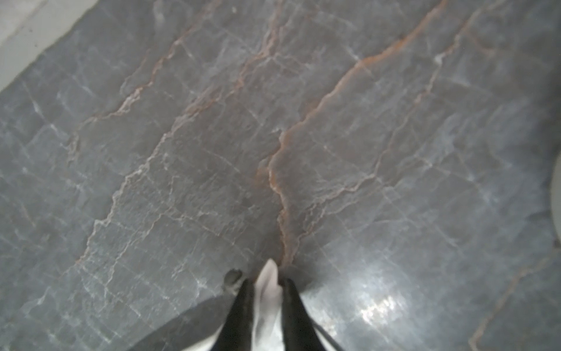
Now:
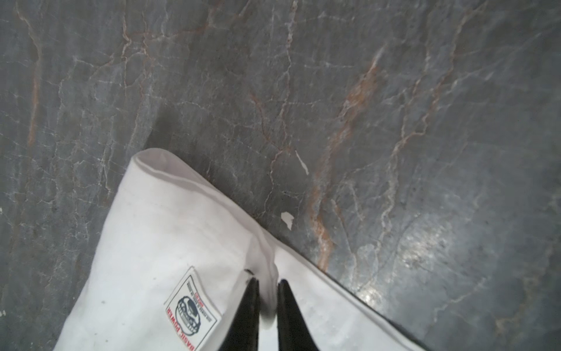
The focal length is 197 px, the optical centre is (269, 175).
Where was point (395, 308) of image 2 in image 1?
out of view
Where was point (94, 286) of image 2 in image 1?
out of view
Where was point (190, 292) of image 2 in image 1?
out of view
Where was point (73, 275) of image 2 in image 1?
out of view
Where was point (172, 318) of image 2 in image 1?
out of view
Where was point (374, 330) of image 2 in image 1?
out of view
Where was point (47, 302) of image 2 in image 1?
out of view
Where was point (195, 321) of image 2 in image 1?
out of view
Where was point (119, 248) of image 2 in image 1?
out of view
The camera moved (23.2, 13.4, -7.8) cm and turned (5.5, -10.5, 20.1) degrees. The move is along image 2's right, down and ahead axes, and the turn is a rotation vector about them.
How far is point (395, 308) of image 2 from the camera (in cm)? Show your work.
Match in image 1: out of view, so can't triangulate
Depth ≈ 11.1 cm
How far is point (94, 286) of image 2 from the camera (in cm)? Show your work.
Match in image 1: out of view, so can't triangulate
Depth ≈ 16.1 cm
